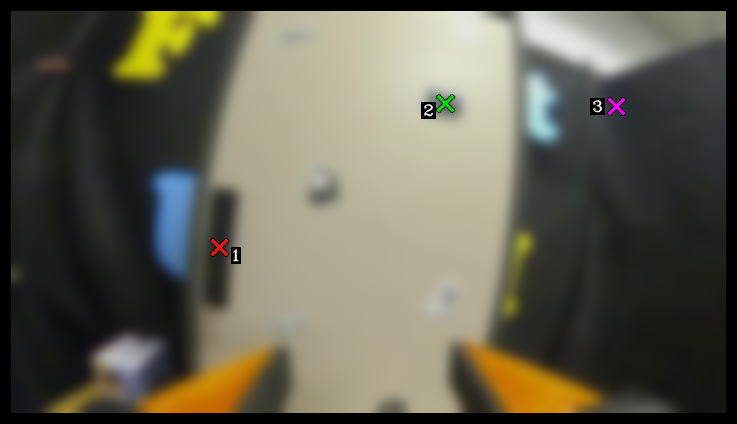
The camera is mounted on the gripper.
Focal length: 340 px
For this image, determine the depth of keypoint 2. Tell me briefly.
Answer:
Estimated at 407 mm.
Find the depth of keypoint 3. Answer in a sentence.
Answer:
The camera is 901 mm from keypoint 3.
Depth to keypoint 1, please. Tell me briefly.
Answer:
Somewhere near 378 mm.
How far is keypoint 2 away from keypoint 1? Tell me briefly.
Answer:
About 342 mm, straight-line.
